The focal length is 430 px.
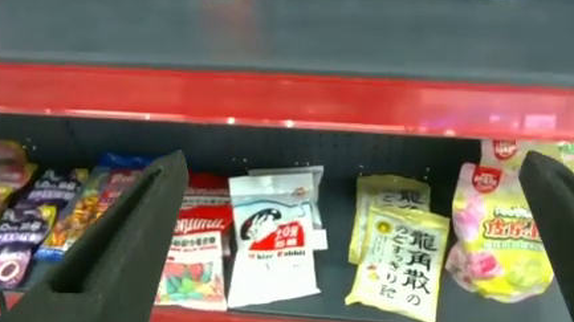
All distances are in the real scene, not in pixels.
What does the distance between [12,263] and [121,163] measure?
9.45 inches

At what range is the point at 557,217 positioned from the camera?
103mm

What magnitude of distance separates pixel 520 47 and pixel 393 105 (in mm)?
123

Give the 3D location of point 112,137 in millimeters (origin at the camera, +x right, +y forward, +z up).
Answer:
(-330, 864, 43)

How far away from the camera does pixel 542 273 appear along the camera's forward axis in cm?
59.5

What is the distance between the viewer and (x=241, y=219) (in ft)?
2.37

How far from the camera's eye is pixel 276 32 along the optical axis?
1.275 ft

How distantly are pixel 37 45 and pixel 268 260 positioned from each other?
1.396 feet

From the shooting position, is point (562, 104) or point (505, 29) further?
point (505, 29)

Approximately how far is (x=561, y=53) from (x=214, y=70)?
10.87 inches

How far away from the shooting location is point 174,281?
2.232ft

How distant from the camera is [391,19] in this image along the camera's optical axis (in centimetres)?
39.8

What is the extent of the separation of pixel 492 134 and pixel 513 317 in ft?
1.39

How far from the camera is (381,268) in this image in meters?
0.66

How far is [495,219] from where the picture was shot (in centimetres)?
56.7

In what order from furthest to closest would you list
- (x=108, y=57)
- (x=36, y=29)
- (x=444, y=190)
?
(x=444, y=190) → (x=36, y=29) → (x=108, y=57)

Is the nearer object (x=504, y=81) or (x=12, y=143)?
(x=504, y=81)

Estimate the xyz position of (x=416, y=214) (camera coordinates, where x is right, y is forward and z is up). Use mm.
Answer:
(224, 729, -92)

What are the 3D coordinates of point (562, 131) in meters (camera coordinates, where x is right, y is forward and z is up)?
(0.211, 0.320, 0.022)

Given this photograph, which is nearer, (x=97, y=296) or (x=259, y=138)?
(x=97, y=296)

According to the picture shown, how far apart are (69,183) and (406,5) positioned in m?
0.71

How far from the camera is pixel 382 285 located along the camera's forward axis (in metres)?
0.64

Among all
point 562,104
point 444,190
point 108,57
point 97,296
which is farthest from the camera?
point 444,190
